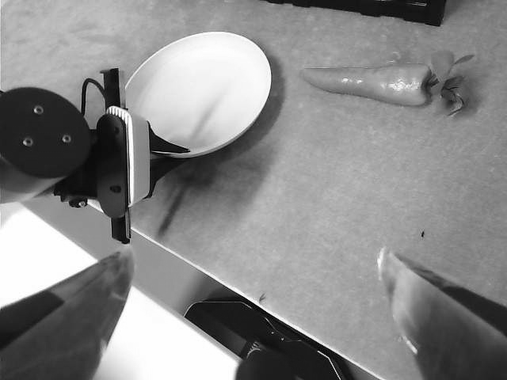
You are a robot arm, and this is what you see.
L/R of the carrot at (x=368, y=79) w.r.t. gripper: Right
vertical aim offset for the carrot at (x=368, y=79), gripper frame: Up 4.4 centimetres
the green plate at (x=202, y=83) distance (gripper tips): 38.6 centimetres
